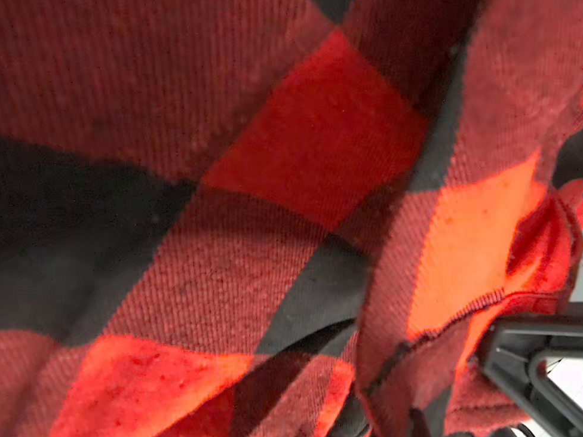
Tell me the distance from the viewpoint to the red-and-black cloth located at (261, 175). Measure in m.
0.084
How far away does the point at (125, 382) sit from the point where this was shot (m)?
0.100
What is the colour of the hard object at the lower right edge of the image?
Black or dark grey
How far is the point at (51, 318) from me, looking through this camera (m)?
0.085
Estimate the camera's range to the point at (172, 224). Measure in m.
0.083
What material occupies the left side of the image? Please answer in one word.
Fabric
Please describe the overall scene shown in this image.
The image is a close view of a red and black checked textile that fills most of the frame. The material hangs in folds, and a stitched edge is visible towards the lower right. Part of a dark, rigid object appears at the right edge, beside a small area of pale background.
